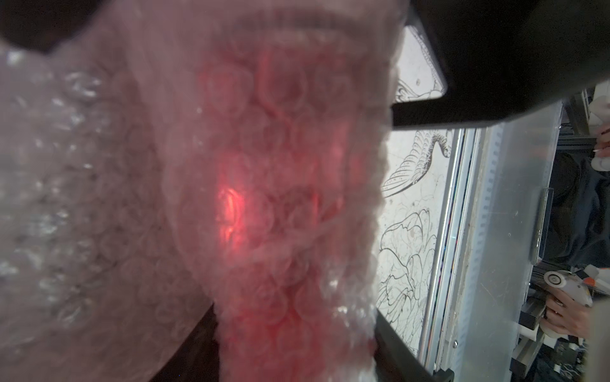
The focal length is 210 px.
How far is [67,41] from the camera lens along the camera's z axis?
0.062 meters

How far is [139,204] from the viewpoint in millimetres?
77

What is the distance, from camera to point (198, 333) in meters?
0.068

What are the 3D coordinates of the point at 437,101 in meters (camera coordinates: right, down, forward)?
(0.050, -0.029, 0.077)

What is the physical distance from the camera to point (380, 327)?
7.4 centimetres

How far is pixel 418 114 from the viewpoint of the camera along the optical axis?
0.080m

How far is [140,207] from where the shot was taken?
7.7 centimetres

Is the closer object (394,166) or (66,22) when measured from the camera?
(66,22)

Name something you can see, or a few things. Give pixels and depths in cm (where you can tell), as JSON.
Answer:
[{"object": "bubble wrap", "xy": [99, 166], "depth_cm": 6.9}, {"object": "wine bottle", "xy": [231, 204]}]

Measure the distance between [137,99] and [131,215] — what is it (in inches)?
1.48

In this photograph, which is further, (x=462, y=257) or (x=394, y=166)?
(x=462, y=257)

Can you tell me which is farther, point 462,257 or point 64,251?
point 462,257

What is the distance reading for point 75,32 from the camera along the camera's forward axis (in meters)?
0.062

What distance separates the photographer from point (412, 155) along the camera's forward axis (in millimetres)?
177

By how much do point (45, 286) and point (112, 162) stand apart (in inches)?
1.57

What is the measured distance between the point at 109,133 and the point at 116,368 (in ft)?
0.260

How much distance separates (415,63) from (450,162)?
0.109m

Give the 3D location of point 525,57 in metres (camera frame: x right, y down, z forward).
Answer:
(0.062, -0.033, 0.058)
